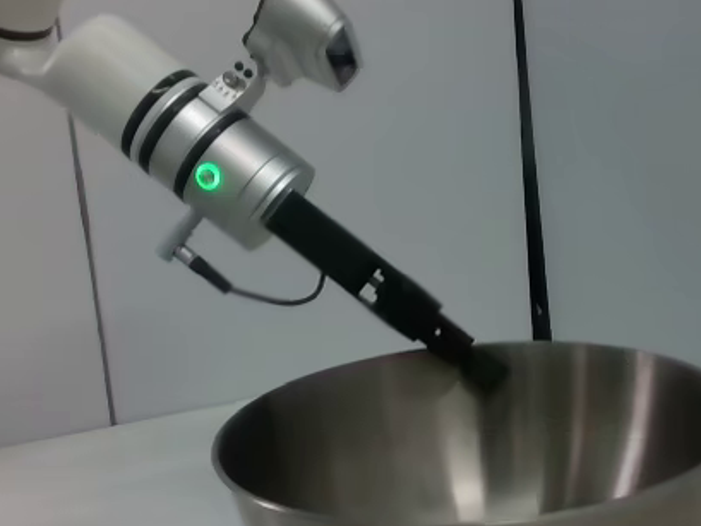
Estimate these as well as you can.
camera depth of point [91, 220] - 33.7 inches
point [216, 16] z-depth - 34.4 inches
point [76, 209] z-depth - 33.6 inches
point [501, 321] depth from viewpoint - 40.1 inches
real distance point [674, 100] to point [76, 209] - 18.9 inches
depth reading for point [674, 100] - 31.7 inches
lens-to-point [9, 353] distance - 33.4 inches
point [439, 223] camera range - 38.5 inches
